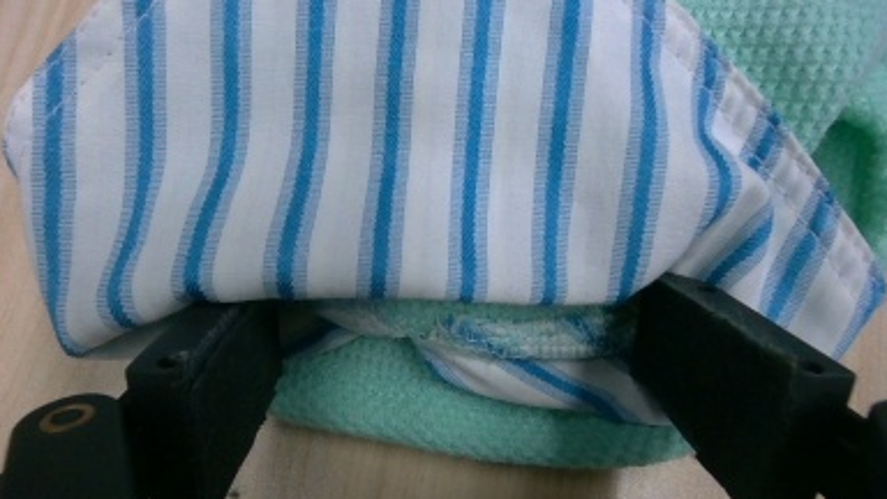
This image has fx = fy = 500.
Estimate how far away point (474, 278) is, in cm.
7.3
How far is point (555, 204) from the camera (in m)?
0.074
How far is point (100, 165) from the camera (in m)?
0.074
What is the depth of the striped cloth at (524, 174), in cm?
7.7
